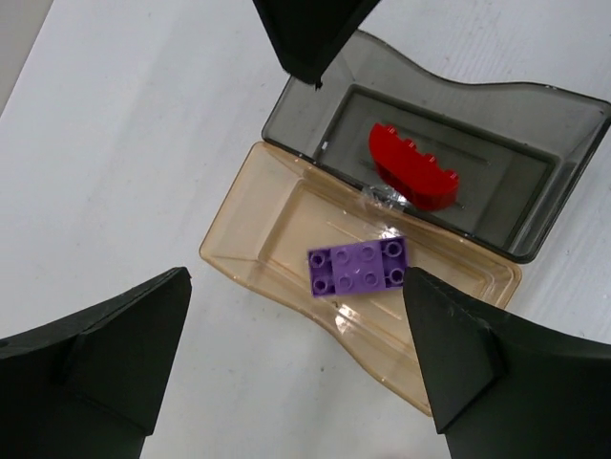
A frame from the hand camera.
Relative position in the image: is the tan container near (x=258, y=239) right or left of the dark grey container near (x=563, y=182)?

left

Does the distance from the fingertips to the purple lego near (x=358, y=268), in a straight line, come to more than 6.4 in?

No

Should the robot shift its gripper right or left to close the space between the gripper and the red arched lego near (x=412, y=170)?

right

